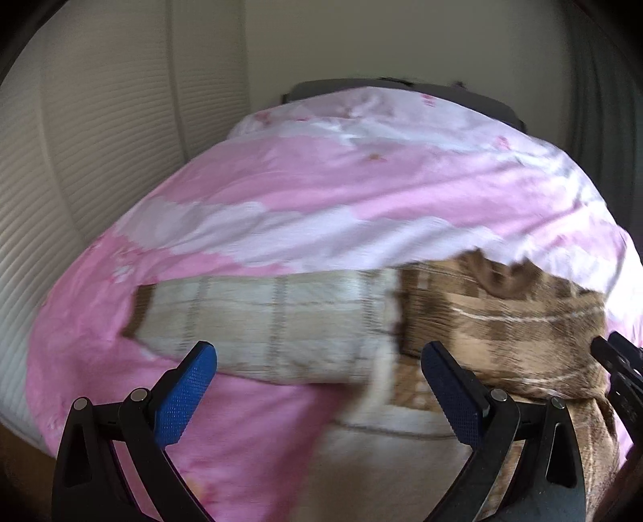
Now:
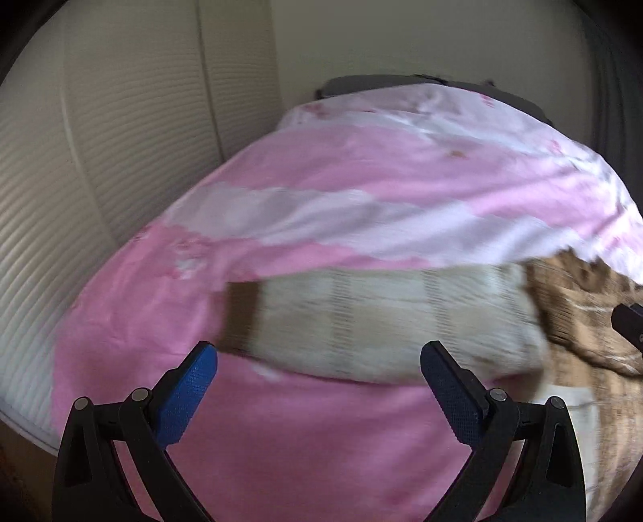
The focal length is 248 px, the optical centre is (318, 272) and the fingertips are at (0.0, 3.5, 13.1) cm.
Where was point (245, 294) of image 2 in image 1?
[143, 295]
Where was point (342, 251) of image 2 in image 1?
[221, 259]
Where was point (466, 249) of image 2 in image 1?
[334, 255]
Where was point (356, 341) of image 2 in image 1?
[198, 334]
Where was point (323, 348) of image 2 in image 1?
[175, 338]
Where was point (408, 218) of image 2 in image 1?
[284, 227]
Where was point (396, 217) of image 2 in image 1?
[272, 227]
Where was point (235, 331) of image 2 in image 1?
[134, 322]
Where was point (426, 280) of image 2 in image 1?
[276, 285]
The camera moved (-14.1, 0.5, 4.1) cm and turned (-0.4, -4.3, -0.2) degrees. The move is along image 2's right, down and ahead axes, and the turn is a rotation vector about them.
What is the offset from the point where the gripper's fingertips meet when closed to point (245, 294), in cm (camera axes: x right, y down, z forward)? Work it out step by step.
Match in image 1: (143, 295)
Lens distortion: too large to triangulate
Depth ~ 26.0 cm
Right of the camera ~ -8.0 cm
Down from the camera ~ 2.4 cm
Offset = (right, down, depth) - fingertips = (-8.0, 2.4, 26.0) - (0.0, 3.5, 13.1) = (-8.0, -1.1, 12.9) cm
Between the fingers? no
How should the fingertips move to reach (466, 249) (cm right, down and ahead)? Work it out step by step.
Match in image 1: (334, 255)
Lens distortion: too large to triangulate
Depth ~ 27.0 cm
Right of the camera ~ 18.6 cm
Down from the camera ~ -2.8 cm
Offset = (right, down, depth) - fingertips = (18.6, -2.8, 27.0) - (0.0, 3.5, 13.1) = (18.6, -6.3, 13.9) cm
Between the fingers? no
